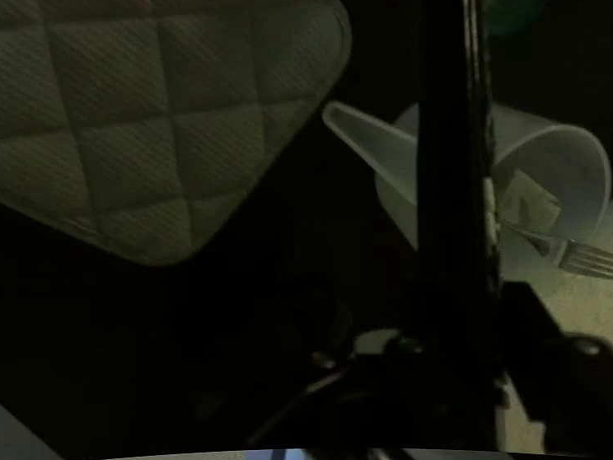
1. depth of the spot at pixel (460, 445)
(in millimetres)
about 87 millimetres
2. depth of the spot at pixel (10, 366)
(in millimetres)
about 409 millimetres
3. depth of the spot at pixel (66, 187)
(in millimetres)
about 350 millimetres
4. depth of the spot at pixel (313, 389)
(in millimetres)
about 109 millimetres
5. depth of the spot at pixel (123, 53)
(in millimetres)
about 330 millimetres
